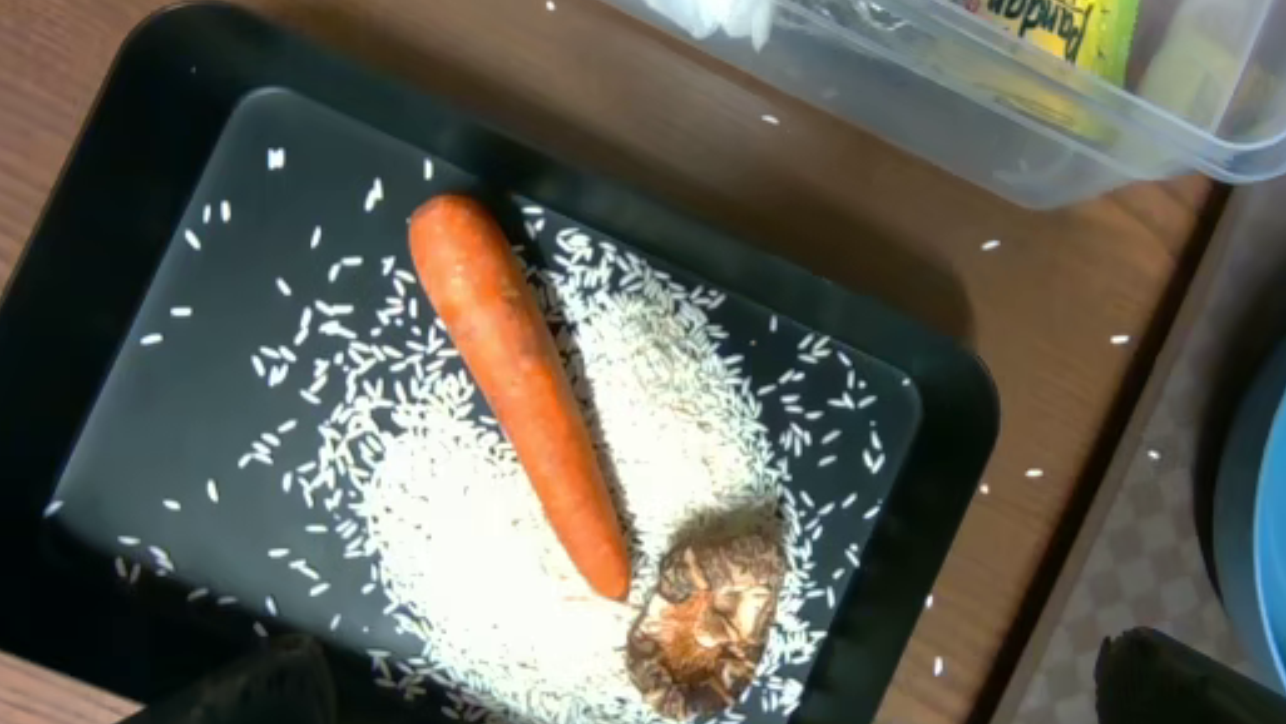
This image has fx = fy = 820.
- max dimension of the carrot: 13 centimetres
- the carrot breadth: 2 centimetres
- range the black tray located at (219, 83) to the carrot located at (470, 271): 10 centimetres
